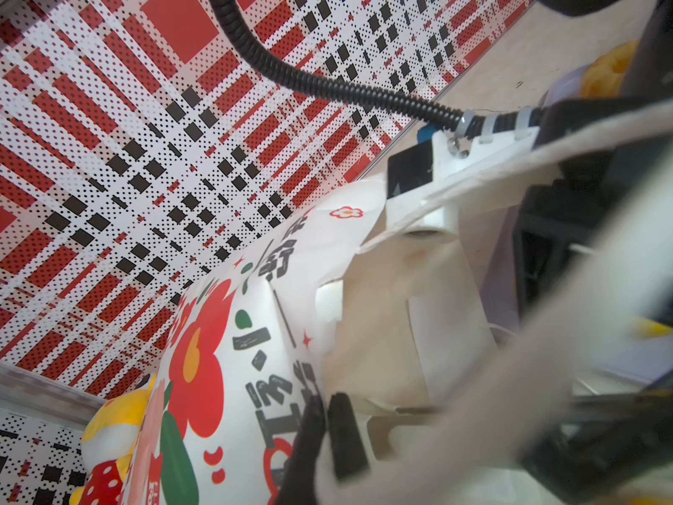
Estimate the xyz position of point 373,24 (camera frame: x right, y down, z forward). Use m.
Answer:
(0.067, -0.391, 0.518)

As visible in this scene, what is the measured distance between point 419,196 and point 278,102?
17.28 inches

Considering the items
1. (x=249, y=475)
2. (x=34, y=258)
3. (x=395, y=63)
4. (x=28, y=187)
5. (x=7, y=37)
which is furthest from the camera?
(x=395, y=63)

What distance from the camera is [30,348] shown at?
16.44 inches

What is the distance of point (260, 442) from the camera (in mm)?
115

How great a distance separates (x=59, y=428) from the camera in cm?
43.8

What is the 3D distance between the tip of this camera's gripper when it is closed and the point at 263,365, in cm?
4.0

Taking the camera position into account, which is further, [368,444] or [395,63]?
[395,63]

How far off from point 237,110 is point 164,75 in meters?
0.11

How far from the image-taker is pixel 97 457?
1.135 ft

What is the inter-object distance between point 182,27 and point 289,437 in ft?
1.60

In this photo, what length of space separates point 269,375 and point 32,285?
494 millimetres

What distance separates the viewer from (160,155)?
1.385 ft

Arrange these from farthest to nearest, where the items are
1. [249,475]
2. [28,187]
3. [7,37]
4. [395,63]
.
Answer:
[395,63] > [28,187] > [7,37] > [249,475]

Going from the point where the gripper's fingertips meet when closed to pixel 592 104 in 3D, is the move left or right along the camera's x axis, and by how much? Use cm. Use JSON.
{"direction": "right", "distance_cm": 6.8}

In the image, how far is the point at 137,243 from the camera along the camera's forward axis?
447 mm

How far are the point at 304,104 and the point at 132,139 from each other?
10.99 inches

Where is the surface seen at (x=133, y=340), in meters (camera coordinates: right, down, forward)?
(-0.361, 0.146, 0.494)

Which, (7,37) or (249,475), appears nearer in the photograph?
(249,475)

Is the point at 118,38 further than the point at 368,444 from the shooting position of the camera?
Yes

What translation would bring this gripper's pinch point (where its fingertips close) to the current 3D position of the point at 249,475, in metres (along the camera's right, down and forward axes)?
(-0.032, 0.034, 0.019)

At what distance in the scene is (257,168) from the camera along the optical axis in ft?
1.66

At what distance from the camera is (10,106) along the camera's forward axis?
0.32 m

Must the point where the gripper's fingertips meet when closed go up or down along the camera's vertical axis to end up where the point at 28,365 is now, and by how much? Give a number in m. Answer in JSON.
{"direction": "down", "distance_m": 0.112}

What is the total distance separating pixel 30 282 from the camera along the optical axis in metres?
0.39

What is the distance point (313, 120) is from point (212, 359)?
0.48m

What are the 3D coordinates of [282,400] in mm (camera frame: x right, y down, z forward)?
(-22, 55, 113)
